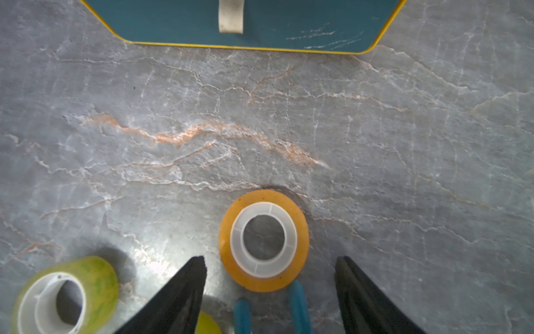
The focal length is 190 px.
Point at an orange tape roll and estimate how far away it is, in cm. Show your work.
Location: (262, 275)
Edge pixels: (219, 241), (309, 241)
Apparent size = 309 - 219 = 90 px
Actual size ≈ 5.3 cm
Depth = focal length * actual size / apparent size = 190 * 5.3 / 90 = 11.2 cm
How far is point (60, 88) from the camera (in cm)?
13.8
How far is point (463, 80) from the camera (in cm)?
13.5
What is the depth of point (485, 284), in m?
0.110
